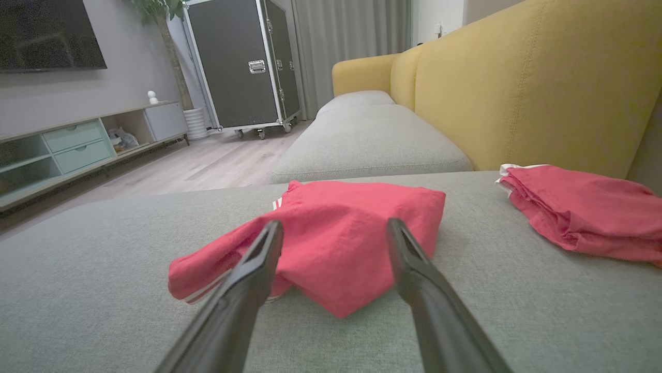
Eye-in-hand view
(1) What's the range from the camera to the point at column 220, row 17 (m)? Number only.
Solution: 2.222
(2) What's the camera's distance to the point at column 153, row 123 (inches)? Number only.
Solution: 94.9
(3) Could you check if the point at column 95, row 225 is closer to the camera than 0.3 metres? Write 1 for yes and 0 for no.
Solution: 0
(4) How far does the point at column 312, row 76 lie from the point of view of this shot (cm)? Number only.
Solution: 339.4
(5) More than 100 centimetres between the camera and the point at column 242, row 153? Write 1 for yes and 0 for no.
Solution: 1
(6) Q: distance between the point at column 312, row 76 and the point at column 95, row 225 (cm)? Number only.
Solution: 347.4
